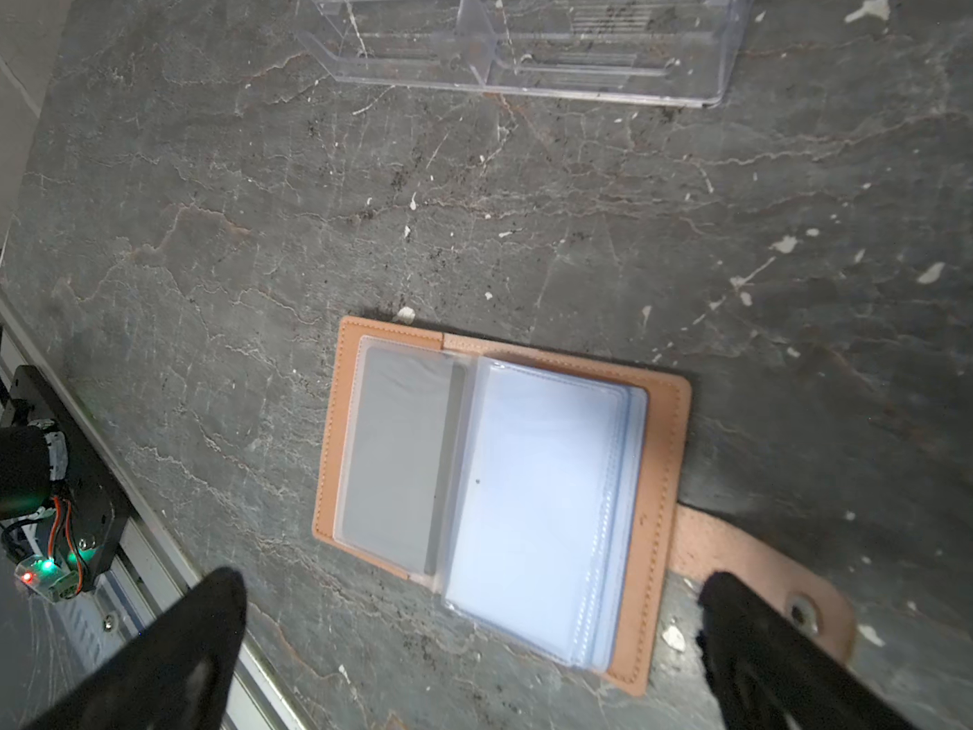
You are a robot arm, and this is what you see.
Query: To bring the dark grey credit card seen at (396, 464) to the tan card holder seen at (658, 478), should the robot move it toward the left or the right side of the image?
Result: right
Query: fingertips past the tan card holder seen at (658, 478) after moving the gripper 11 cm forward? (Y/N)
Result: Y
